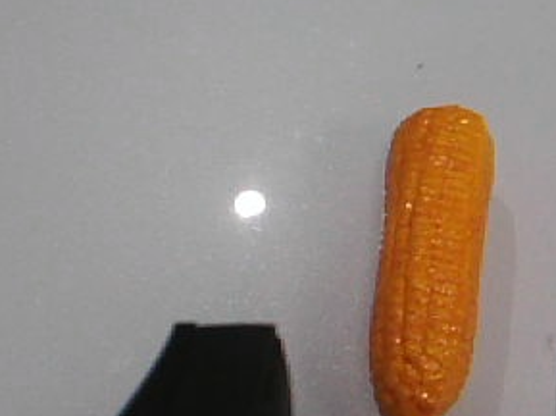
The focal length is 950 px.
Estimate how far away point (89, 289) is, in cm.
39.2
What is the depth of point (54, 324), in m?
0.383
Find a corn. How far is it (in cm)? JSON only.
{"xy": [439, 168], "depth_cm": 37.1}
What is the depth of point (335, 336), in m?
0.380
